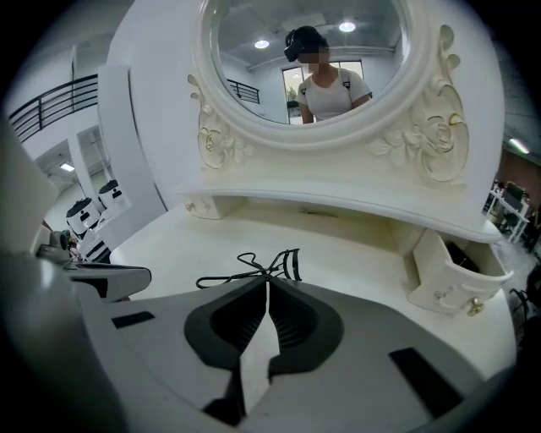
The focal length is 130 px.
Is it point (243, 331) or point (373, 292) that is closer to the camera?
point (243, 331)

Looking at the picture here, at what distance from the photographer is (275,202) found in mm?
336

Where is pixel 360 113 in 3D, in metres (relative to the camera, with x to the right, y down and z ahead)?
(0.144, -0.160, 0.144)

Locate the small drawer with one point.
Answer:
(451, 276)

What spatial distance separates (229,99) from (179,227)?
358 mm

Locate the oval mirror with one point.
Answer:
[308, 59]

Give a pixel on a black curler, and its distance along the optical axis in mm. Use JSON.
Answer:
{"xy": [290, 264], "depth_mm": 182}

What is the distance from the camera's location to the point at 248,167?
0.318 m

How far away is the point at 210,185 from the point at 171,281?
214 mm

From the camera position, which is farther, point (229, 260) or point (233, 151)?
point (233, 151)

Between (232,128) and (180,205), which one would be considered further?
(180,205)

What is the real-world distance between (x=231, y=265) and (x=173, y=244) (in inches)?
6.69

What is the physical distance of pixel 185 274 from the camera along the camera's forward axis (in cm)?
18.2

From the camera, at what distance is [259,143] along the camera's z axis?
0.871 feet

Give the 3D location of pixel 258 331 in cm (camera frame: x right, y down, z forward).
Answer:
(-1.2, 12.6, 11.0)

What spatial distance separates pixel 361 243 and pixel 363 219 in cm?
7.7

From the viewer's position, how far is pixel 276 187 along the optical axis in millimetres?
203

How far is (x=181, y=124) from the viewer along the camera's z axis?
0.358 m

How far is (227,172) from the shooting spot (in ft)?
1.169

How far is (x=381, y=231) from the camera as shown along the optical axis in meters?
0.202
